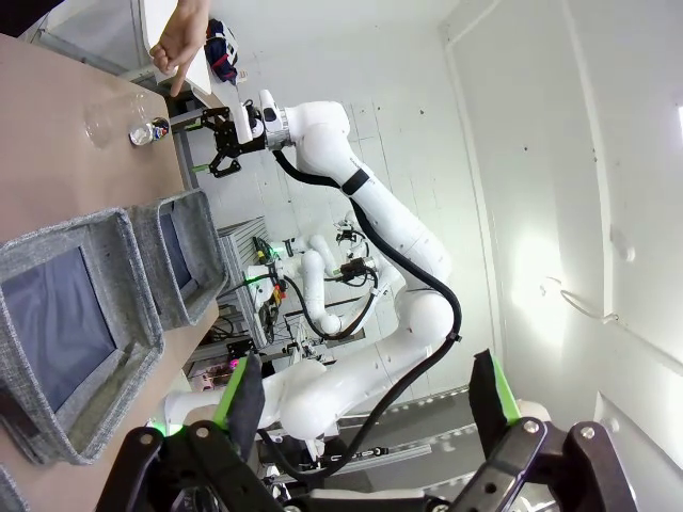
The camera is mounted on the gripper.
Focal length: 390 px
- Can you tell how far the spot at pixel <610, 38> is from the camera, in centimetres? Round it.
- 132 cm
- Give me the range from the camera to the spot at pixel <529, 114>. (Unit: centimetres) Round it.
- 231 cm
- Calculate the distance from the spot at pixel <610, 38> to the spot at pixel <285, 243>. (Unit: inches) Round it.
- 96 in
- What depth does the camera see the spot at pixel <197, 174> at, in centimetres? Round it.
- 333 cm
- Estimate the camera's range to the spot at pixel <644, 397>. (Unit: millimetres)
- 1700 mm
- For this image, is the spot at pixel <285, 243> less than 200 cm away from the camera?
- nope
